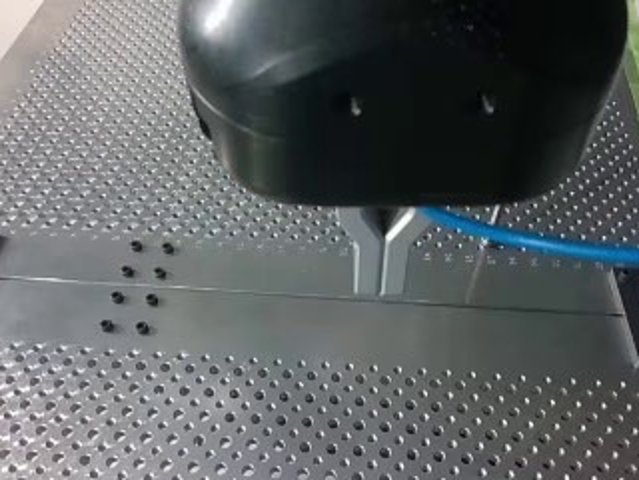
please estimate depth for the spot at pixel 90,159 Around 0.667 m.
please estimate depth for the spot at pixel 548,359 Around 0.499 m.
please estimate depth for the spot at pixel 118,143 Around 0.684 m.
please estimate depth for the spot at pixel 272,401 Around 0.475 m.
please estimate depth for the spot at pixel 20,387 Around 0.485 m.
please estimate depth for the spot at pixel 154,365 Around 0.497 m.
